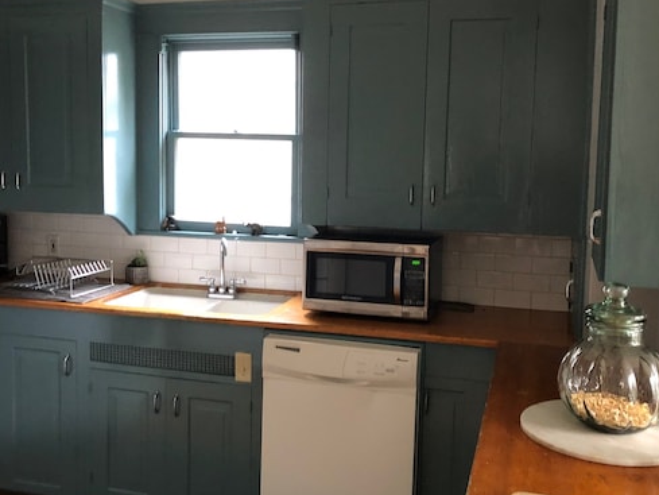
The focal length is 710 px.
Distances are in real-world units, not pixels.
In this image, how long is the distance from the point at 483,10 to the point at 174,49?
1602 millimetres

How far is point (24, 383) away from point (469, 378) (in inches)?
78.9

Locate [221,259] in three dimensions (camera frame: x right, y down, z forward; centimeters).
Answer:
(-53, 6, 352)

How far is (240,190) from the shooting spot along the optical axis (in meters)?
3.62

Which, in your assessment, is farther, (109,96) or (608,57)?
(109,96)

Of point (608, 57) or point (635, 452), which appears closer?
point (635, 452)

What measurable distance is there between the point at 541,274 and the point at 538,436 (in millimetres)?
1517

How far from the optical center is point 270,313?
311 centimetres

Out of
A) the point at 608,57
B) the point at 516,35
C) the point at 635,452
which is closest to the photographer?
the point at 635,452

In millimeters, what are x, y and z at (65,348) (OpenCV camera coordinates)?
(-1179, 450, 3195)

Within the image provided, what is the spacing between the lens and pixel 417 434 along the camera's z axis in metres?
2.79

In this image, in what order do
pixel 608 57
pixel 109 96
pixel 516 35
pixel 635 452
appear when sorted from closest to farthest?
pixel 635 452, pixel 608 57, pixel 516 35, pixel 109 96

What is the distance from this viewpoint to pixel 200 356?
3.02 meters

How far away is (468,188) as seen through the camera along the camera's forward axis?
9.54 feet

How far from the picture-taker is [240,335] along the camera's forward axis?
2.95 meters

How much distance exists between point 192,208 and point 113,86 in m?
0.72

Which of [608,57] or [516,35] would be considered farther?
[516,35]

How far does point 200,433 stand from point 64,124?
5.16ft

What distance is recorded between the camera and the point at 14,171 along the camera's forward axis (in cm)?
346

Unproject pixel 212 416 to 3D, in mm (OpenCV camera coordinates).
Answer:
(-495, 711, 3028)

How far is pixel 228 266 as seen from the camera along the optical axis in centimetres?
360

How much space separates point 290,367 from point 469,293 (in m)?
0.94

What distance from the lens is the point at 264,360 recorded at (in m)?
2.90
